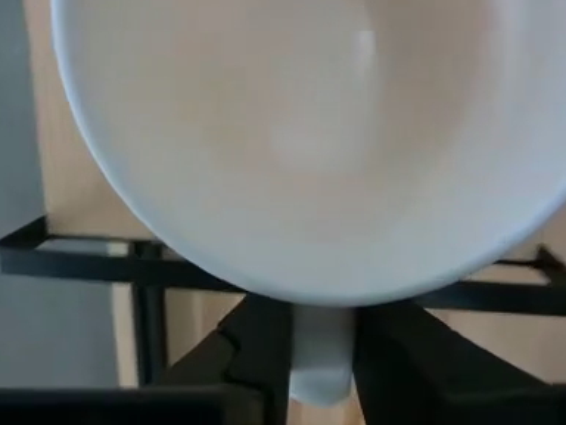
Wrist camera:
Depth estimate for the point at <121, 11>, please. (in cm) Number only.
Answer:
7.6
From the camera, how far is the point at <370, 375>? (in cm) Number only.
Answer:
8.3
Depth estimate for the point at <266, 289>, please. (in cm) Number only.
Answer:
7.8
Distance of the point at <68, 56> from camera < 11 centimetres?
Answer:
Yep.
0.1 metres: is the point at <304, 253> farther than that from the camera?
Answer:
Nope.
